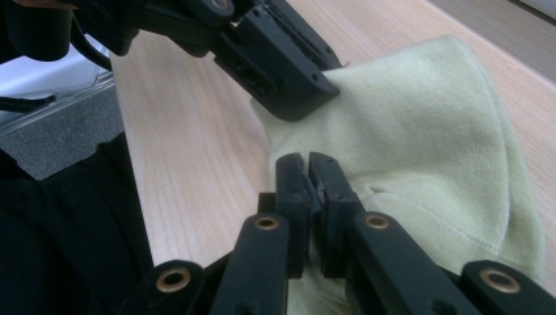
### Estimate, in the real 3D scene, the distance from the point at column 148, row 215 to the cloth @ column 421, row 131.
114 millimeters.

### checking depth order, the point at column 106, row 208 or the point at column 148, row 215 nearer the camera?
The point at column 148, row 215.

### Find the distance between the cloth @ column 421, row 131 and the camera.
80 millimeters.

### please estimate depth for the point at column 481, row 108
84 millimeters.

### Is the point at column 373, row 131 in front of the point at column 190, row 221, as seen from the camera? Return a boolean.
True

